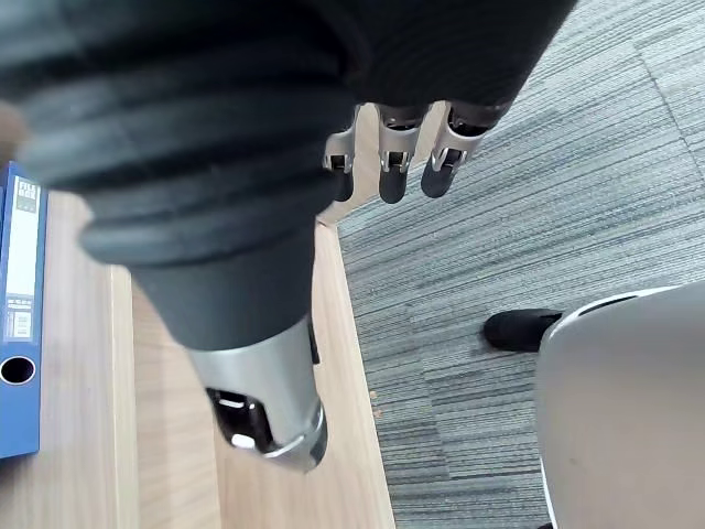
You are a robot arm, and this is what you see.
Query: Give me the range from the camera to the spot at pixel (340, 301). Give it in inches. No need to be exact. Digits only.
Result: 28
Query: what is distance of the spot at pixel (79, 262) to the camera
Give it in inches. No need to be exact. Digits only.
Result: 12
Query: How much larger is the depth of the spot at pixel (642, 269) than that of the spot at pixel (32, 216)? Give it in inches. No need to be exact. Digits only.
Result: 6
